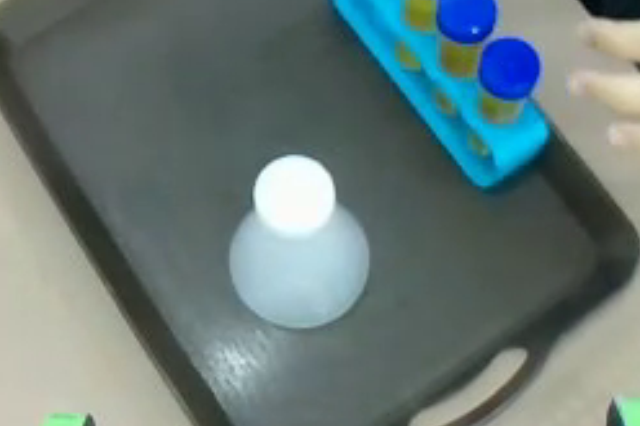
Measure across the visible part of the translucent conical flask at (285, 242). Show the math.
True span: about 7.8 cm
Edge pixels: (230, 242), (367, 242)
Span in pixels = 367 - 230 = 137 px
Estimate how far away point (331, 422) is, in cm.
54.2
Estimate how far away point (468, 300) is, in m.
0.567
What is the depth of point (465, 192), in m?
0.591
